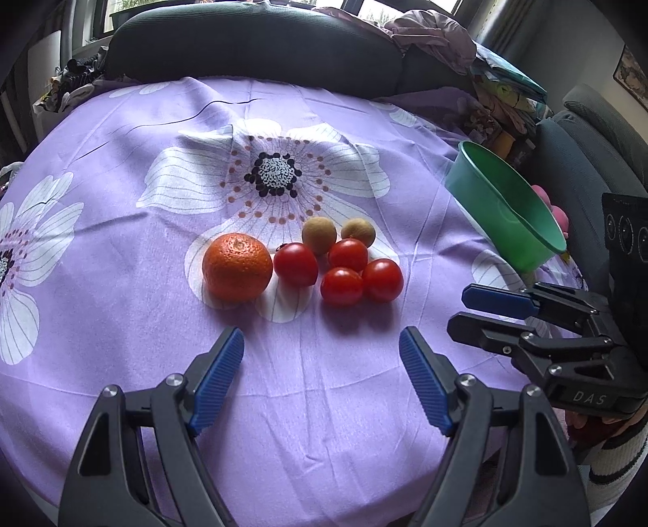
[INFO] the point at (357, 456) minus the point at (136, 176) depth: -6.7 cm.
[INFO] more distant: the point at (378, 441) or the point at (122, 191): The point at (122, 191).
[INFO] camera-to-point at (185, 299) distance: 12.1 cm.
